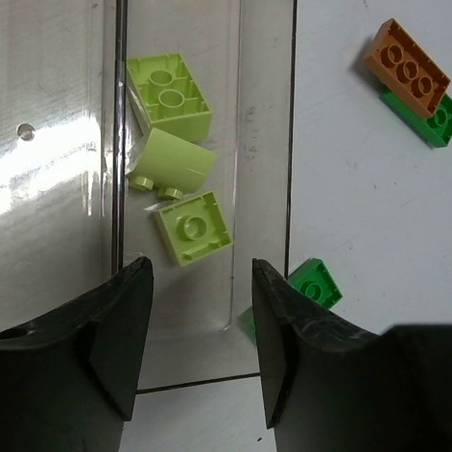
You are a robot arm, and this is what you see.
(1) If the bright green lego near column 167, row 99's image x-coordinate (increasing rightward) were mistakenly reported using the orange lego near column 397, row 60's, would the value be too small or too large?
Solution: Too large.
(2) If this camera image were flipped horizontally twice, which side of the orange lego near column 397, row 60 would the bright green lego near column 167, row 99 be on: left or right?
Solution: Left.
